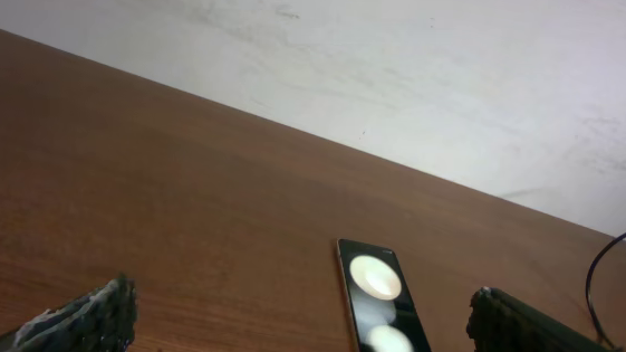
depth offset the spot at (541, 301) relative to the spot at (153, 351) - 20.9 cm
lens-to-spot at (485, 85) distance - 58.1 cm
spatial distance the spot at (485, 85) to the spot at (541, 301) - 32.9 cm
